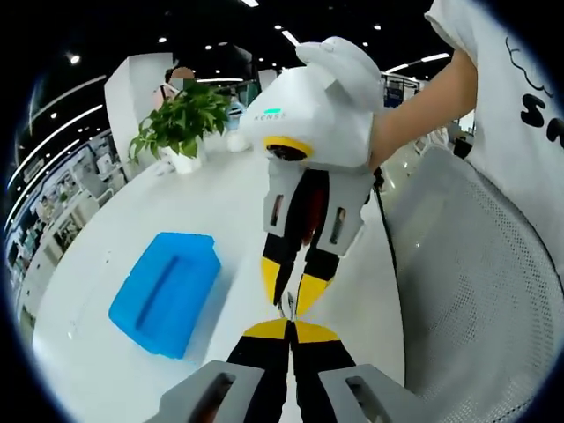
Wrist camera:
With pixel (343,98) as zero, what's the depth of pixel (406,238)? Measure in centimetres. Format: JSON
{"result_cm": 17.5}
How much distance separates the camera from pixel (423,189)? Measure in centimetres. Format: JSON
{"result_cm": 23.1}
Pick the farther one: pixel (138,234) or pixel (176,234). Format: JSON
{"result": "pixel (138,234)"}
